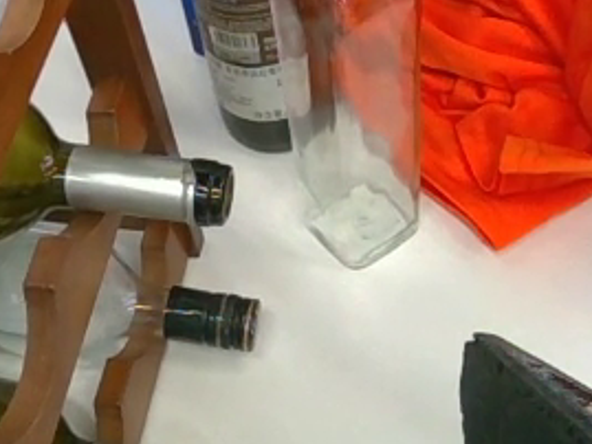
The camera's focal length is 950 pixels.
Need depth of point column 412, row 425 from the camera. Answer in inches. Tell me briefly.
The estimated depth of point column 412, row 425 from the camera is 19.3in.
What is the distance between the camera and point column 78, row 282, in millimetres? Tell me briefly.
The depth of point column 78, row 282 is 398mm.
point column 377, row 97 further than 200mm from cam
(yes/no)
yes
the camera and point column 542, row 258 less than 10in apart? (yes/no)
no
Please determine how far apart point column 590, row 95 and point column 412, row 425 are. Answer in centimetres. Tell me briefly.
Point column 590, row 95 and point column 412, row 425 sit about 20.4cm from each other.
